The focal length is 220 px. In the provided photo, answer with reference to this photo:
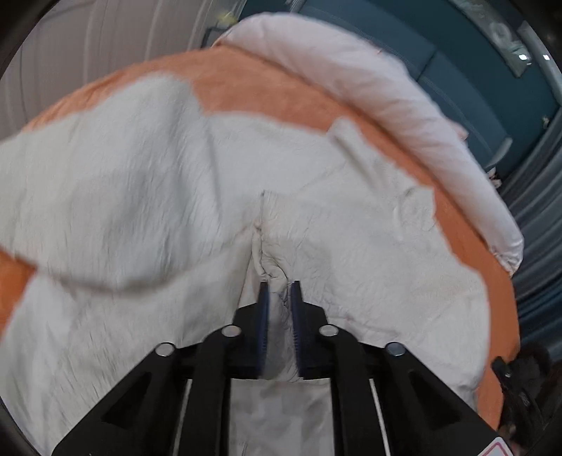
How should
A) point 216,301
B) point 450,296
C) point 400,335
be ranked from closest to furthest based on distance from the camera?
point 216,301
point 400,335
point 450,296

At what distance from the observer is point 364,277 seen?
178 mm

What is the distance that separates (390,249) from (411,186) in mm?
155

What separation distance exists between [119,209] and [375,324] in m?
0.207

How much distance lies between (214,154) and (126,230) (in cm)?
10.8

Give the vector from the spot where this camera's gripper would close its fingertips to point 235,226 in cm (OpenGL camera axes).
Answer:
(-3.5, 4.2, -2.8)

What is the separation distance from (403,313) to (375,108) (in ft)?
1.925

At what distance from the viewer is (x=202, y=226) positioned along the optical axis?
0.476ft

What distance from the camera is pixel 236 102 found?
11.98 inches

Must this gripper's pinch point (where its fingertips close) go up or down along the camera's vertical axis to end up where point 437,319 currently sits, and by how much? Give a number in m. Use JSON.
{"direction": "down", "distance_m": 0.063}

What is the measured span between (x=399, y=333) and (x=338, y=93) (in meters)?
0.638

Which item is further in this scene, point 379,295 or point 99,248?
point 379,295

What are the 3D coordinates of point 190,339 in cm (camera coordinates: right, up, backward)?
(-5.1, -5.8, -10.4)

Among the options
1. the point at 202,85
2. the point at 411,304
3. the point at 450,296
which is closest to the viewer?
the point at 411,304

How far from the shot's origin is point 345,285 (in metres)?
0.167

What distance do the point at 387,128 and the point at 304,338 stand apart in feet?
2.216

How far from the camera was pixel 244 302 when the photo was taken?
13.2 cm

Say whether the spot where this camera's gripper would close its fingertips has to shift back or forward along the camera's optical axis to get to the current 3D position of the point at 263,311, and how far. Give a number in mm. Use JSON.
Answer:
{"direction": "back", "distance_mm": 36}

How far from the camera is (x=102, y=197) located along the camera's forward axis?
9.6 cm

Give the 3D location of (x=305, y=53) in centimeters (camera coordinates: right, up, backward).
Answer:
(6.5, 53.8, -46.7)

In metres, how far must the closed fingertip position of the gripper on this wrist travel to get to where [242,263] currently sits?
0.034

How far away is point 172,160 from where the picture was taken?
0.140m

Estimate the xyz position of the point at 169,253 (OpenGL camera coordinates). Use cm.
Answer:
(-7.1, -1.1, -12.2)

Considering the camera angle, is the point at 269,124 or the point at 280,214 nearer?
the point at 280,214

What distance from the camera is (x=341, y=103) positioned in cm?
55.1

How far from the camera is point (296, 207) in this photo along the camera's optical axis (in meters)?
0.184

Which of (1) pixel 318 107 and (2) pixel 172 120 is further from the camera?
(1) pixel 318 107
